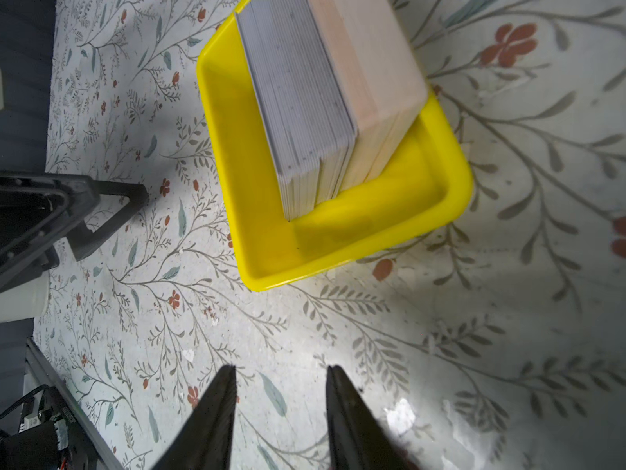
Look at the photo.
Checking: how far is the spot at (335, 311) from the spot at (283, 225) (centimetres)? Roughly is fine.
5 cm
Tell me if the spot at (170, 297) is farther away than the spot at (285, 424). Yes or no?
Yes
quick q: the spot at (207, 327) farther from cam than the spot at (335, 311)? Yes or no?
Yes
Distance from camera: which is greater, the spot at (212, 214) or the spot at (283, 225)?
The spot at (212, 214)
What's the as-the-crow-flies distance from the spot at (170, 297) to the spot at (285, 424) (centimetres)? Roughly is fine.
14 cm
